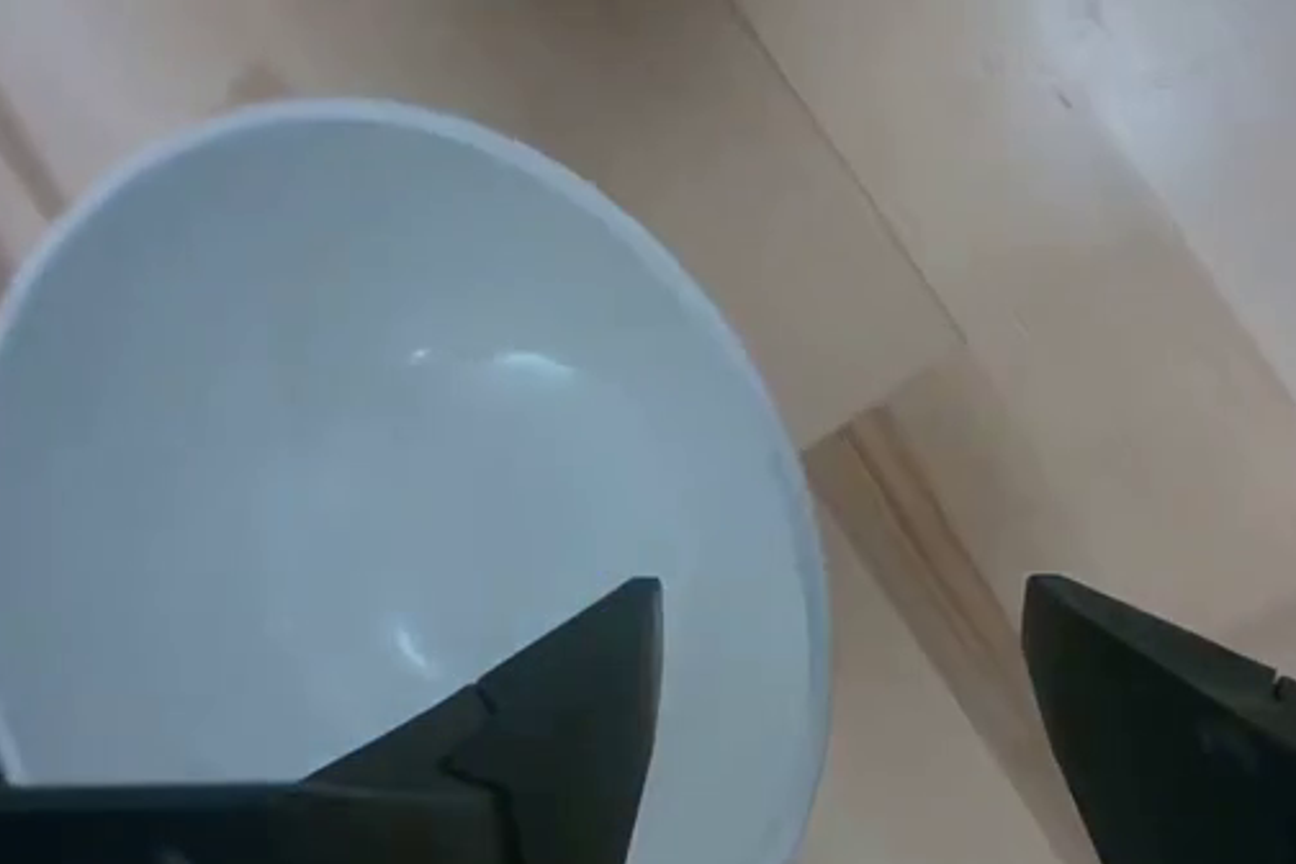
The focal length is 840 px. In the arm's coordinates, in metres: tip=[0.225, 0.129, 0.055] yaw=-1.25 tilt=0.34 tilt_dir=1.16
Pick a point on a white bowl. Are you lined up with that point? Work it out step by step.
White bowl: pixel (466, 423)
Going straight down, the gripper lands at: (900, 505)
Error right in the picture ≈ -0.075 m
Error up in the picture ≈ 0.020 m
Picture right, in the arm's axes = (cos(yaw), sin(yaw)) = (cos(-1.25), sin(-1.25)) = (0.315, -0.949)
Picture up, in the arm's axes = (-sin(yaw), cos(yaw)) = (0.949, 0.315)
Move = error right × picture right + error up × picture up = -0.075 × (0.315, -0.949) + 0.020 × (0.949, 0.315) = (-0.005, 0.077) m
New position = tip + move = (0.225, 0.129) + (-0.005, 0.077) = (0.220, 0.206) m
Distance to move = √((-0.005)² + 0.077²) = 0.077 m
Lined up (within 0.02 m)? 0.077 ≥ 0.02, so no
